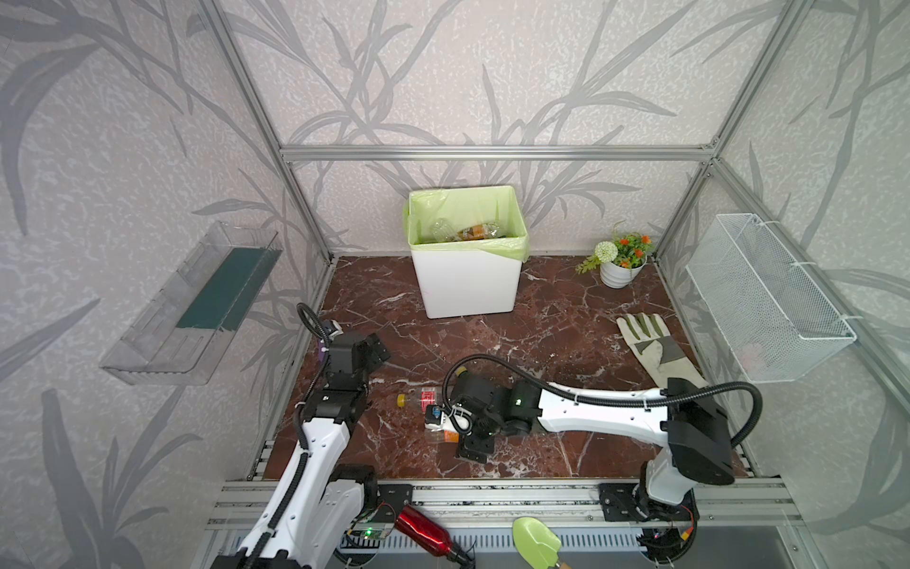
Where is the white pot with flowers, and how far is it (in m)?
(617, 260), 1.047 m
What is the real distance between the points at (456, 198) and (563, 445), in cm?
69.0
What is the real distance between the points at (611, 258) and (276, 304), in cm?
98.1
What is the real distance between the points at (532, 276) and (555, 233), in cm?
18.2
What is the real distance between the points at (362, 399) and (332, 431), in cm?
8.0
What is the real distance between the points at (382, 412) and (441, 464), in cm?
19.7
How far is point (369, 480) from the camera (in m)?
0.665
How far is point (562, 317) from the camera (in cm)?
107.4
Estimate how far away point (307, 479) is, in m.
0.466
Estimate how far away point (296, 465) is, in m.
0.479
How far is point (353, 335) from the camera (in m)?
0.648
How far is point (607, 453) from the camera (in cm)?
82.4
